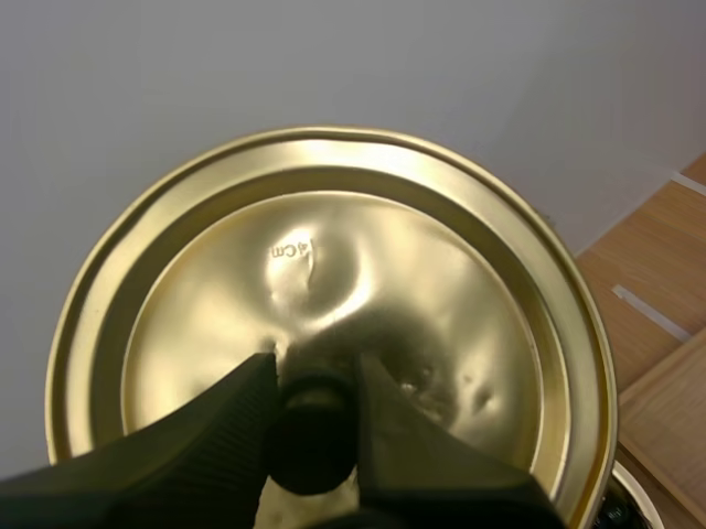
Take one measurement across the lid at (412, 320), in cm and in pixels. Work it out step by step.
Real span: about 16.4 cm
Opposite edges: (78, 277), (606, 345)
Apparent span = sqrt((606 - 78)^2 + (345 - 277)^2) = 532 px
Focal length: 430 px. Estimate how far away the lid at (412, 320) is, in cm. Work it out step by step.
Distance from the camera = focal length * real span / apparent span = 430 * 16.4 / 532 = 13.3 cm
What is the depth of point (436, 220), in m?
0.141
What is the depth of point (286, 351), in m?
0.143
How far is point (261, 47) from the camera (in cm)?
21.3
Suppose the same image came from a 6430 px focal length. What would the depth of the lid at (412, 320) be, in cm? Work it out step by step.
Distance from the camera = focal length * real span / apparent span = 6430 * 16.4 / 532 = 198.2 cm
